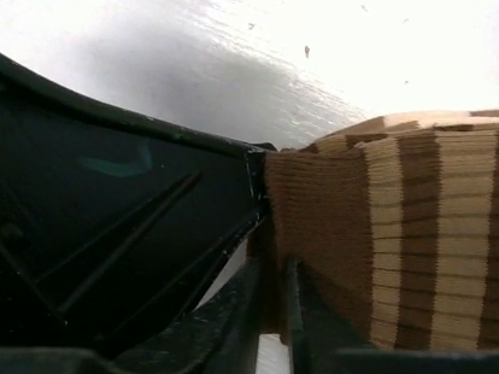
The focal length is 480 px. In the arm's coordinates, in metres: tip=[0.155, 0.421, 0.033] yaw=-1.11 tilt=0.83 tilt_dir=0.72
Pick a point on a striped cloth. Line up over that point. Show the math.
Striped cloth: pixel (493, 228)
Where the gripper would land: (278, 269)
Offset right in the image ≈ 0.065 m
Offset up in the image ≈ 0.016 m
Image right, in the arm's axes = (cos(yaw), sin(yaw)) = (cos(-1.11), sin(-1.11)) = (0.445, -0.896)
Image up, in the arm's axes = (-sin(yaw), cos(yaw)) = (0.896, 0.445)
Move = offset right * image right + offset up * image up = 0.065 * (0.445, -0.896) + 0.016 * (0.896, 0.445) = (0.043, -0.051) m
Goal = tip + move = (0.155, 0.421) + (0.043, -0.051) = (0.198, 0.370) m
Length of the move = sqrt(0.043^2 + (-0.051)^2) = 0.067 m
Lined up before moving (within 0.02 m)? 0.067 >= 0.02, so no
